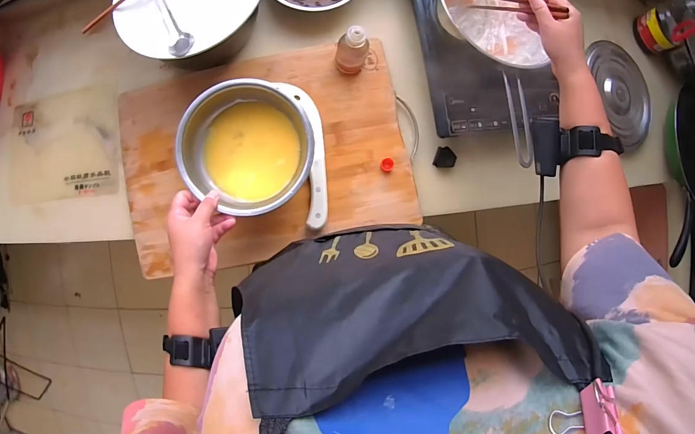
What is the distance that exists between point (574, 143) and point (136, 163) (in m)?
0.663

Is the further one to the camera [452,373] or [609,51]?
[609,51]

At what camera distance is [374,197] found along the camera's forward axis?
0.610 meters

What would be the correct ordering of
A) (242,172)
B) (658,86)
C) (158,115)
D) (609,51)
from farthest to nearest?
1. (658,86)
2. (609,51)
3. (158,115)
4. (242,172)

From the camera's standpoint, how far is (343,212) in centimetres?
59.9

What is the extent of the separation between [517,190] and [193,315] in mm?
584

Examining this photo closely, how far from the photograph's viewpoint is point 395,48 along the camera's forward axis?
0.620m

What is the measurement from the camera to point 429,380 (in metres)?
0.195

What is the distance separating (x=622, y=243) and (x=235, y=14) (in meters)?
0.545

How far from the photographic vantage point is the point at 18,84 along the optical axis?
54.5cm

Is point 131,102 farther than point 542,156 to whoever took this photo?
Yes

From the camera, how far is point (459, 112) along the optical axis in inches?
23.10

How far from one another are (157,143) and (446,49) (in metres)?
0.523

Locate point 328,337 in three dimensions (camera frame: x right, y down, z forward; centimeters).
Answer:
(-1.1, 7.5, 22.5)

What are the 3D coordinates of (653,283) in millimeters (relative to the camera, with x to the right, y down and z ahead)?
(237, 58, 214)

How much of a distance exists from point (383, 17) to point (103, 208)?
62.5 centimetres

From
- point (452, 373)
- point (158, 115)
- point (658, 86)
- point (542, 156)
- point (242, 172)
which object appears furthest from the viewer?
point (658, 86)

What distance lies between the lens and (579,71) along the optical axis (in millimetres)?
369

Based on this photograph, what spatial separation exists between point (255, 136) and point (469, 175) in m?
0.378

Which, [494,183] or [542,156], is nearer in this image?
[542,156]

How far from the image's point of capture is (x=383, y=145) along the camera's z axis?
61.5 centimetres

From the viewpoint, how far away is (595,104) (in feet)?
1.187

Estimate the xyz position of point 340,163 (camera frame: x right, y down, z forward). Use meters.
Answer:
(-0.010, -0.086, 0.602)
